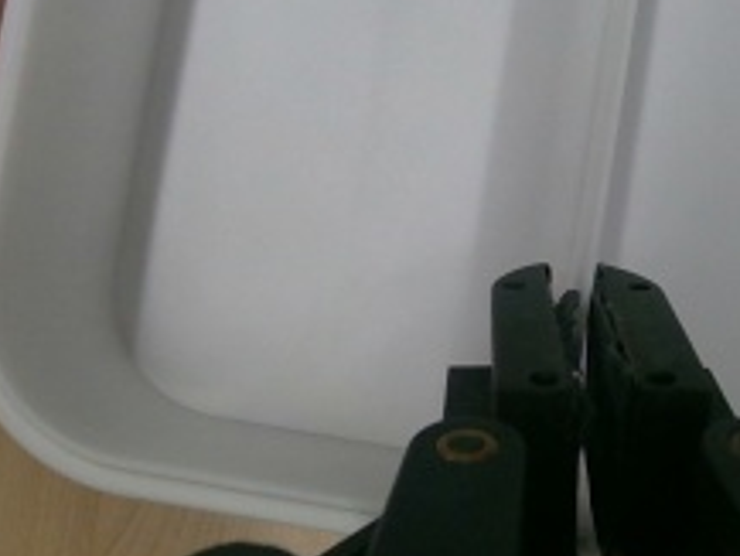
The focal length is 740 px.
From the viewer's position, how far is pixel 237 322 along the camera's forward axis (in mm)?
186

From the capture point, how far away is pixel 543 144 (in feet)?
0.576

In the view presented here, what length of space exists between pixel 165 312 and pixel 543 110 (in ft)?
0.340

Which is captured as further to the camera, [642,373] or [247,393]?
[247,393]

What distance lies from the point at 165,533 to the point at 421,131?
14.5 cm

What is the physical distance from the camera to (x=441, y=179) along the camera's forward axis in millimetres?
182

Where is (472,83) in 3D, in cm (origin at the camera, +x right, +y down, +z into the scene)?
(2.6, -4.8, 18.1)

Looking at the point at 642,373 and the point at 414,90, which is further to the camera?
the point at 414,90

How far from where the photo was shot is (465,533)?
6.1 centimetres

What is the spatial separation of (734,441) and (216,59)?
160 mm

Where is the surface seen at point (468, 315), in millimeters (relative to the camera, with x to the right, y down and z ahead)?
(24, 9, 177)

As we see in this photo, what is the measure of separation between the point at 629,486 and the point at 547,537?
0.010 meters

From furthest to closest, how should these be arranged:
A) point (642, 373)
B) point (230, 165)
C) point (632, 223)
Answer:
1. point (230, 165)
2. point (632, 223)
3. point (642, 373)

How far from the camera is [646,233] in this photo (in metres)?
0.169

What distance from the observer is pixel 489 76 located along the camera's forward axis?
7.10 inches

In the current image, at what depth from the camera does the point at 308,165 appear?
18.8 centimetres

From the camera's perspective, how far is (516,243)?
17.5cm

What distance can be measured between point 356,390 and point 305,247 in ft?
0.122

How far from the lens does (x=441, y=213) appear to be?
181mm

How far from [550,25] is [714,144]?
0.163 ft

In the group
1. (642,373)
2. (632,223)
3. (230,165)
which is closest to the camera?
(642,373)

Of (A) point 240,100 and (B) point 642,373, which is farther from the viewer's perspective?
(A) point 240,100

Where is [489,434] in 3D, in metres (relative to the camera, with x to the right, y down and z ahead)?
(0.012, 0.016, 0.075)
